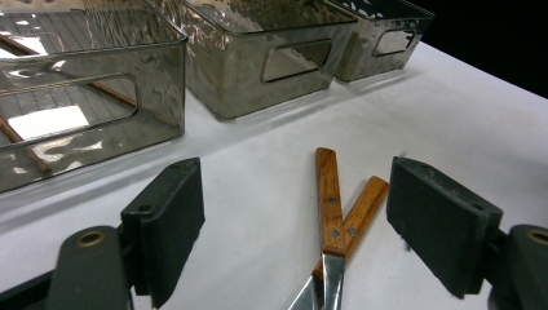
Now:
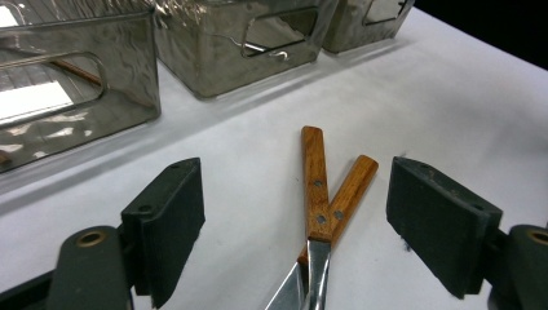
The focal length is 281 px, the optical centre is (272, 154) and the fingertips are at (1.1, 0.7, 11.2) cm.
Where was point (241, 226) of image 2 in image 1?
[257, 239]
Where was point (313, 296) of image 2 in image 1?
[328, 307]
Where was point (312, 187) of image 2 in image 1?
[326, 204]
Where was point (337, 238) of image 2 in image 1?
[351, 254]
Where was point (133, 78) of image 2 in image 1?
[161, 99]
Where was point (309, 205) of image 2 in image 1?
[323, 220]
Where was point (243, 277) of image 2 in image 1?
[258, 288]
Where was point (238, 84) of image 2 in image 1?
[256, 108]
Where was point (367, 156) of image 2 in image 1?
[378, 177]
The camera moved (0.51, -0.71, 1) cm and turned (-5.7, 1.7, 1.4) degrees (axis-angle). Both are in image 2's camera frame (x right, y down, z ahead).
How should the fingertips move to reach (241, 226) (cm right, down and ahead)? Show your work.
Match in image 1: (257, 239)
Lens distortion: small
Without the rotation = (257, 239) rotated by (5.7, -1.7, -1.4) degrees = (251, 210)
Shift in y = 210 - 226 = -16 px
Pixels from centre = 210 - 154 = 56 px
Depth = (focal length × move down - pixels from centre × move ahead) / shift = (281 × (-0.71) - 56 × 1) / (-16) = (-199.51 - 56) / (-16) = -255.51 / (-16) = 16.0 cm
Right of the camera = (x - centre x) × depth / focal length = (241 - 272) × 16.0 / 281 = -1.8 cm
Down from the camera = (y - centre y) × depth / focal length = (226 - 154) × 16.0 / 281 = 4.1 cm
From the fingertips = (right, down, depth) - fingertips = (-1.8, 4.1, 16.0) - (1.1, 0.7, 11.2) = (-2.9, 3.4, 4.8) cm
Would closing now pinch that exact spot? no
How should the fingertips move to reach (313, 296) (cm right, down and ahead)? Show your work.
Match in image 1: (328, 307)
Lens distortion: small
Without the rotation = (328, 307) rotated by (5.7, -1.7, -1.4) degrees = (320, 271)
Shift in y = 271 - 296 = -25 px
Pixels from centre = 271 - 154 = 117 px
Depth = (focal length × move down - pixels from centre × move ahead) / shift = (281 × (-0.71) - 117 × 1) / (-25) = (-199.51 - 117) / (-25) = -316.51 / (-25) = 12.7 cm
Right of the camera = (x - centre x) × depth / focal length = (313 - 272) × 12.7 / 281 = 1.9 cm
Down from the camera = (y - centre y) × depth / focal length = (296 - 154) × 12.7 / 281 = 6.4 cm
From the fingertips = (right, down, depth) - fingertips = (1.9, 6.4, 12.7) - (1.1, 0.7, 11.2) = (0.8, 5.7, 1.5) cm
Would closing now pinch that exact spot? no
